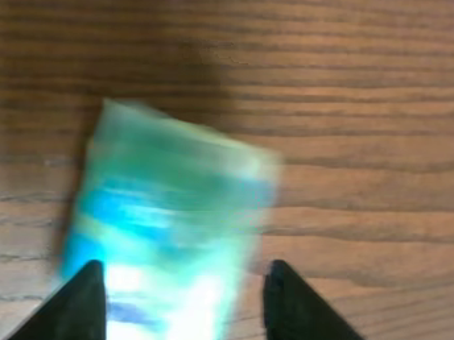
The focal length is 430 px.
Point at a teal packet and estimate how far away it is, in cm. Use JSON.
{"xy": [176, 194], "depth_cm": 15.4}
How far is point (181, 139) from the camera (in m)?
0.158
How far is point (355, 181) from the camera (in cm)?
18.3
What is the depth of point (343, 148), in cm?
18.0
